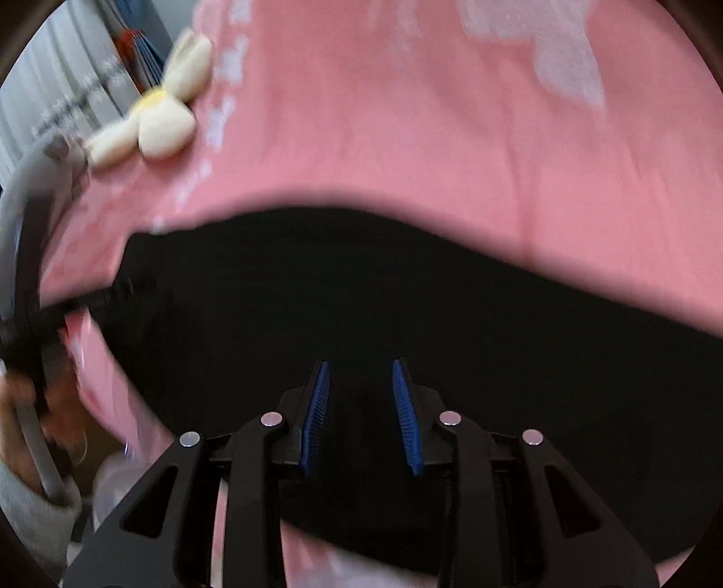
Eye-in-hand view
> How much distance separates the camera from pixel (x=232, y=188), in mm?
355
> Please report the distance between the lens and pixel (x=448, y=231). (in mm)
207
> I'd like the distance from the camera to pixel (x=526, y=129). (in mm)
235
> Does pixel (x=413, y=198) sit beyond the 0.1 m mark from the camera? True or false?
true
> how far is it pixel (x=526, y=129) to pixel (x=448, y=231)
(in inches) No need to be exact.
7
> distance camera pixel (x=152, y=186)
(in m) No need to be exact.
0.47
